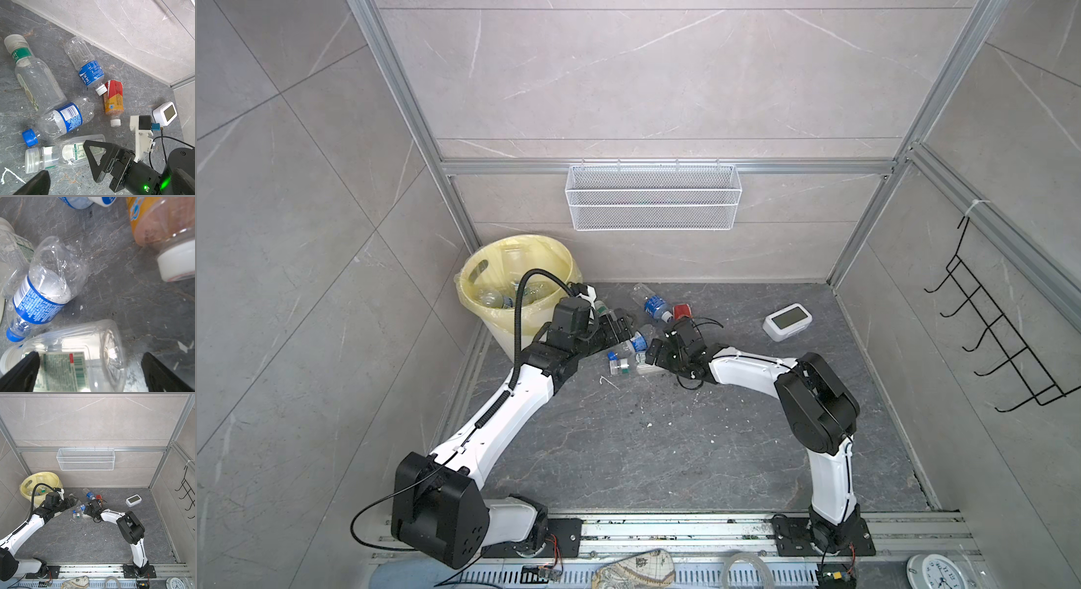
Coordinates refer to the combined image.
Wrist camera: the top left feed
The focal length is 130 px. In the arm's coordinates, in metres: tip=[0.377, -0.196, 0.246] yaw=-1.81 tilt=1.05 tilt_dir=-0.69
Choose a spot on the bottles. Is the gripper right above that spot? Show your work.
Bottles: pixel (66, 116)
Where the gripper would land: (42, 173)
Error right in the image ≈ 0.013 m
Error up in the image ≈ 0.102 m
Image right, in the arm's axes = (cos(yaw), sin(yaw)) = (cos(-1.81), sin(-1.81)) = (-0.237, -0.972)
Image up, in the arm's axes = (-sin(yaw), cos(yaw)) = (0.972, -0.237)
Move = error right × image right + error up × image up = 0.013 × (-0.237, -0.972) + 0.102 × (0.972, -0.237) = (0.096, -0.037) m
New position = tip + move = (0.377, -0.196) + (0.096, -0.037) = (0.473, -0.233) m
Length of the move = √(0.096² + (-0.037)²) = 0.103 m
Lined up (within 0.02 m)? 0.103 ≥ 0.02, so no
